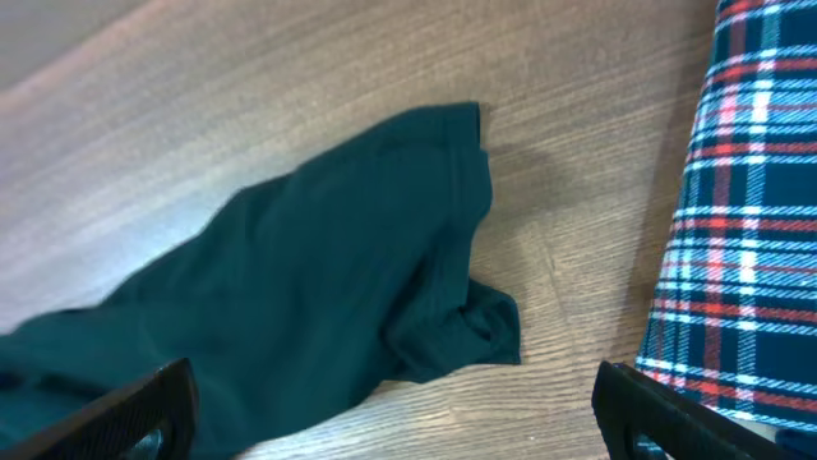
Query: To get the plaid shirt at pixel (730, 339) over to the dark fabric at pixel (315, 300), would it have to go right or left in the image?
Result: left
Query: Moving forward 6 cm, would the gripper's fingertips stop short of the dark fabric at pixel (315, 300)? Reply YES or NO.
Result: YES
